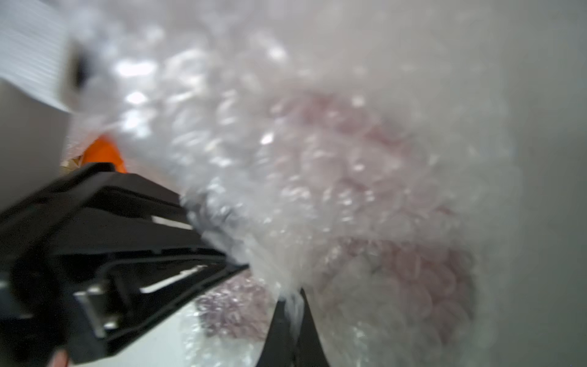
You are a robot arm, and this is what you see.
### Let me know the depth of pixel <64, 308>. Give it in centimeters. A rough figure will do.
7 centimeters

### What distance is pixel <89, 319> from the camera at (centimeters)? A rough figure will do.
8 centimeters

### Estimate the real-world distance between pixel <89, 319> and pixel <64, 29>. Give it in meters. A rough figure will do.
0.10 meters

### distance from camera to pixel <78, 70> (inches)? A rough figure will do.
3 inches

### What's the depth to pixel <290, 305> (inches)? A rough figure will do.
3 inches

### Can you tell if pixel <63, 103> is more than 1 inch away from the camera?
yes

